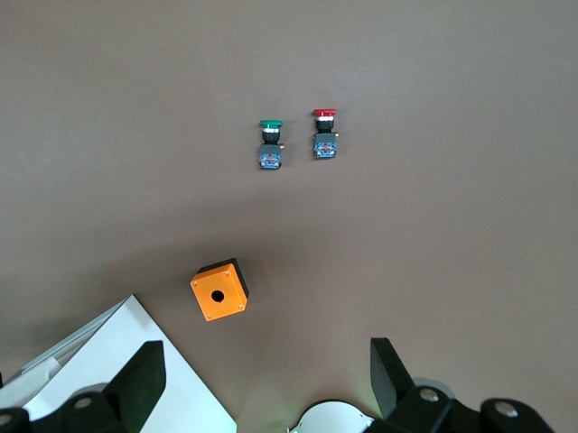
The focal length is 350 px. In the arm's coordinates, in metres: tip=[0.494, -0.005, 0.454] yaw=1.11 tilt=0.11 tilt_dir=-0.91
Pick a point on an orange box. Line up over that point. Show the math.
Orange box: at (219, 288)
Spot straight below the gripper: (294, 196)
Offset right in the image: about -0.125 m
Offset up in the image: about -0.147 m
Image right, in the arm's axes = (cos(yaw), sin(yaw)) = (cos(1.11), sin(1.11)) = (0.445, 0.896)
Image up, in the arm's axes = (-sin(yaw), cos(yaw)) = (-0.896, 0.445)
Move = offset right * image right + offset up * image up = -0.125 * (0.445, 0.896) + (-0.147) * (-0.896, 0.445) = (0.076, -0.177) m
New position = tip + move = (0.494, -0.005) + (0.076, -0.177) = (0.570, -0.182) m
Distance to move = sqrt(0.076^2 + (-0.177)^2) = 0.193 m
Lined up before moving (within 0.02 m)? 0.193 >= 0.02, so no
